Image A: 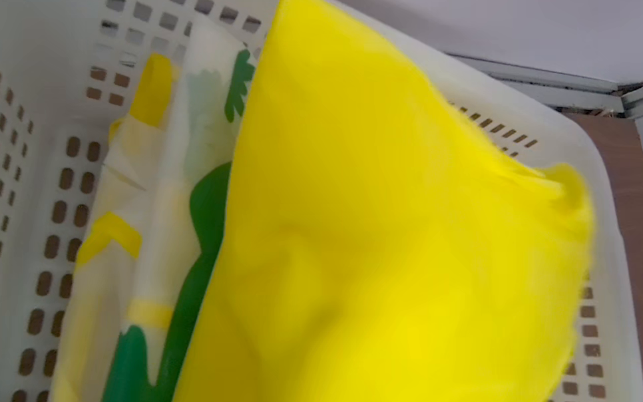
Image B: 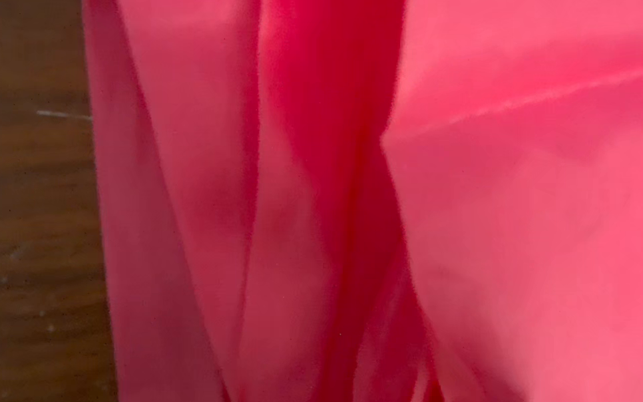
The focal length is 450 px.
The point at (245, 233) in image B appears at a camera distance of 9.4 centimetres.
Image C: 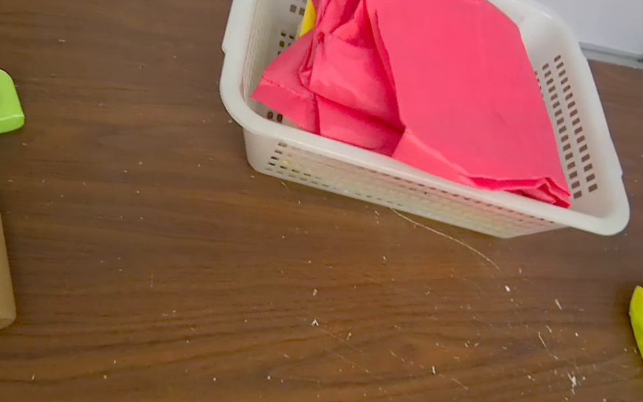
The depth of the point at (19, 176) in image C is 32.9 centimetres.
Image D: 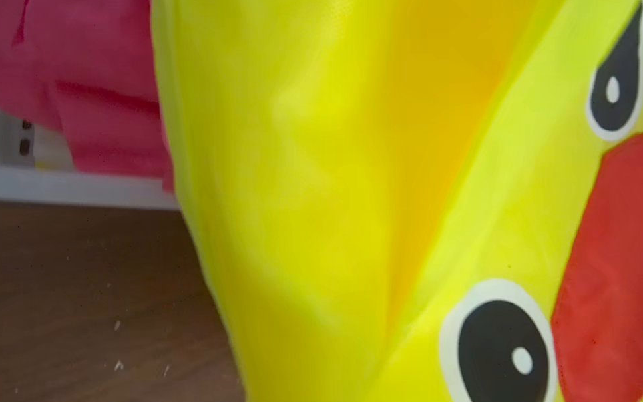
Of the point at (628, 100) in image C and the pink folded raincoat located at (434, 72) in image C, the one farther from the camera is the point at (628, 100) in image C.
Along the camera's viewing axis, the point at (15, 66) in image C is 36.4 centimetres out.
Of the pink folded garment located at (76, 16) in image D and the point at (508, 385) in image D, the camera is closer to the point at (508, 385) in image D.
